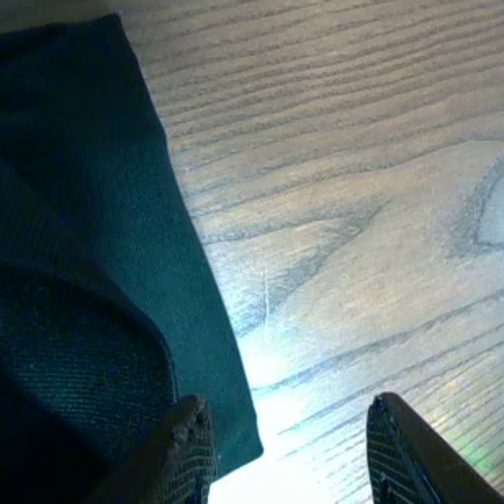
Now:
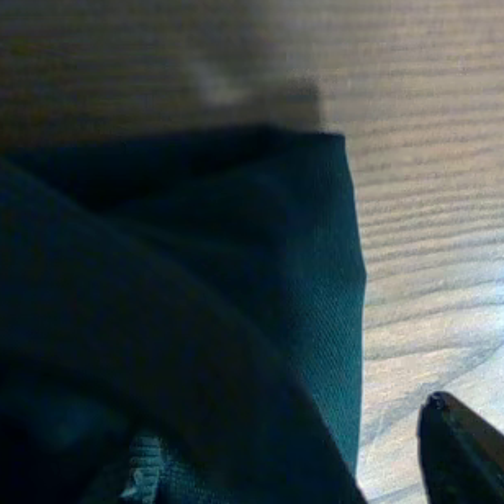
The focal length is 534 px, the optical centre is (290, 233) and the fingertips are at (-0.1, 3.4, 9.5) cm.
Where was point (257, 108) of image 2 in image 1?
[41, 12]
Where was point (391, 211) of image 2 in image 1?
[212, 92]
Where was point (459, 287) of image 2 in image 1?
[309, 159]
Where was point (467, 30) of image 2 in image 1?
out of view
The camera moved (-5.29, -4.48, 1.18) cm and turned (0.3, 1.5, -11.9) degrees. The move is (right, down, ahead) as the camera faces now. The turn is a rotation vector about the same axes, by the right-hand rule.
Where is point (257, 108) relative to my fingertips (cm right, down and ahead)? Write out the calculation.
Same point in image 1: (41, 12)
Lens distortion: small
Corrected for the turn = (41, 12) rotated by (-0.3, -1.5, 11.9) degrees = (76, -36)
Shift in x = 76 - 257 = -181 px
Pixels from centre = 76 - 290 = -214 px
Depth = (focal length × move right - pixels from centre × move ahead) / shift = (534 × (-5.29) - (-214) × 1.18) / (-181) = (-2824.86 - (-252.52)) / (-181) = -2572.34 / (-181) = 14.2 cm
Right of the camera = (x - centre x) × depth / focal length = (257 - 290) × 14.2 / 534 = -0.9 cm
Down from the camera = (y - centre y) × depth / focal length = (108 - 233) × 14.2 / 534 = -3.3 cm
From the fingertips = (right, down, depth) - fingertips = (-0.9, -3.3, 14.2) - (-0.1, 3.4, 9.5) = (-0.8, -6.7, 4.7) cm
Between the fingers? no
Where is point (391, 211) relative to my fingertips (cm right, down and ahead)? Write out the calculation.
Same point in image 1: (212, 92)
Lens distortion: small
Corrected for the turn = (212, 92) rotated by (-0.3, -1.5, 11.9) degrees = (228, 80)
Shift in x = 228 - 391 = -163 px
Pixels from centre = 228 - 290 = -62 px
Depth = (focal length × move right - pixels from centre × move ahead) / shift = (534 × (-5.29) - (-62) × 1.18) / (-163) = (-2824.86 - (-73.16)) / (-163) = -2751.7 / (-163) = 16.9 cm
Right of the camera = (x - centre x) × depth / focal length = (391 - 290) × 16.9 / 534 = 3.2 cm
Down from the camera = (y - centre y) × depth / focal length = (211 - 233) × 16.9 / 534 = -0.7 cm
From the fingertips = (right, down, depth) - fingertips = (3.2, -0.7, 16.9) - (-0.1, 3.4, 9.5) = (3.3, -4.1, 7.4) cm
Between the fingers? no
